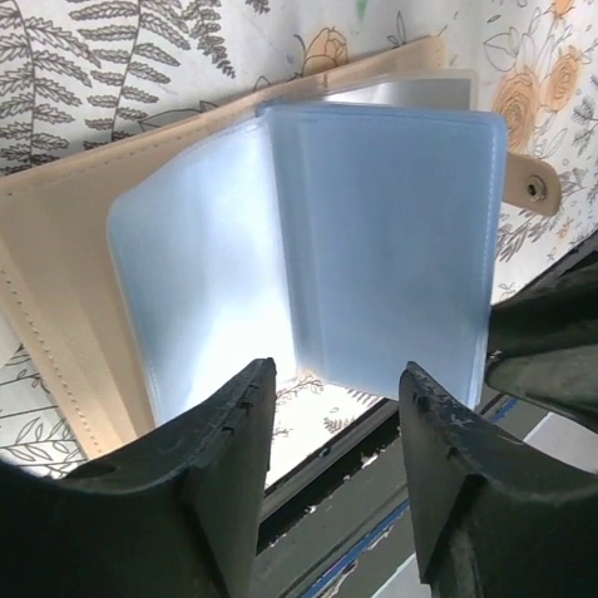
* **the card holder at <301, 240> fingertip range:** 1.6 inches
